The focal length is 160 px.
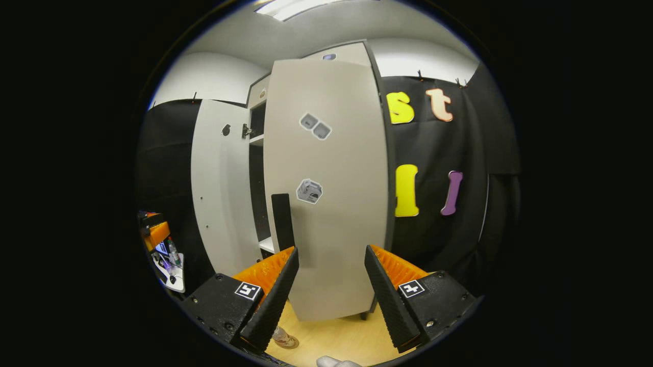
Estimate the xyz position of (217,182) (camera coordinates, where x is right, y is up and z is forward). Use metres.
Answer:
(-0.347, 0.049, 0.394)

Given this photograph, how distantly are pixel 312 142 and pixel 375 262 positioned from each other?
0.863 ft

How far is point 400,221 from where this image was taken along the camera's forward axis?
30.17 inches

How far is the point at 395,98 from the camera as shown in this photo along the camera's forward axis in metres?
0.63

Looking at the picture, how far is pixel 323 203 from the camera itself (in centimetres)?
30.9

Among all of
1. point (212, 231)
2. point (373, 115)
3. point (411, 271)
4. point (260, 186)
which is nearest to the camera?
point (411, 271)

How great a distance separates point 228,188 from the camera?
43.8 cm

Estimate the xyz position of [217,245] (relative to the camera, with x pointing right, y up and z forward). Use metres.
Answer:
(-0.366, -0.190, 0.382)

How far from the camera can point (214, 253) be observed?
36.4cm

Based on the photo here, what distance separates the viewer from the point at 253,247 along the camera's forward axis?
0.54 metres

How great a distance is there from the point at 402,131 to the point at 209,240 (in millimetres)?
1002

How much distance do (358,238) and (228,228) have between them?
1.385 feet

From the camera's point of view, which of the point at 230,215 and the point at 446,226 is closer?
the point at 230,215

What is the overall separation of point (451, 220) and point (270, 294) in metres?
0.96

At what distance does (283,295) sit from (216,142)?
20.00 inches

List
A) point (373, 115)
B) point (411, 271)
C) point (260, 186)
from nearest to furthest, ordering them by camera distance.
point (411, 271) → point (373, 115) → point (260, 186)

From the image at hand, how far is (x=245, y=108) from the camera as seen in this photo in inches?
16.96

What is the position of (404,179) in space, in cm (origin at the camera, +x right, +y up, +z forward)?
(40.2, 9.7, 71.9)

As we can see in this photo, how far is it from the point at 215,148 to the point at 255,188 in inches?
9.55

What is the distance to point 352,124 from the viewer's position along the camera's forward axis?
0.898 ft

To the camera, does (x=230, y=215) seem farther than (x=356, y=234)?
Yes

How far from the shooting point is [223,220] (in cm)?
41.9

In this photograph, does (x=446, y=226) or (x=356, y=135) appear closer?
(x=356, y=135)
